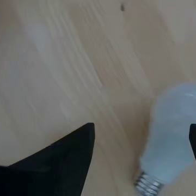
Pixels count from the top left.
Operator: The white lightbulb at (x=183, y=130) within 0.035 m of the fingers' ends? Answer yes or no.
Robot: No.
